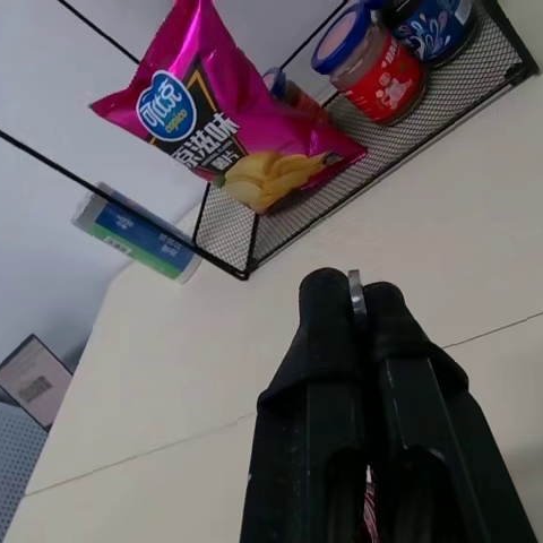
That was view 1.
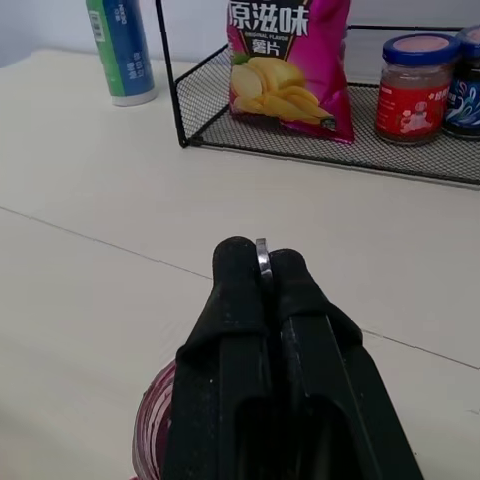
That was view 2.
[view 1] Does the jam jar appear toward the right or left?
Right.
